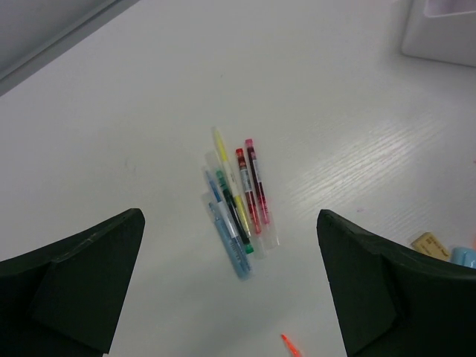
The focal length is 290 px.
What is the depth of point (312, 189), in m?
0.358
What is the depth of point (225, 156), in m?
0.377
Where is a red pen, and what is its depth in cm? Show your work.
Position in the image: (243, 169)
Edge pixels: (238, 149), (258, 234)
Span in pixels = √((258 − 238)² + (234 − 149)²) = 87 px
Actual span ≈ 11.0 cm
Distance from the camera = focal length × actual span ÷ span in pixels = 290 × 11.0 ÷ 87 = 36.7 cm
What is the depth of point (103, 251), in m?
0.108
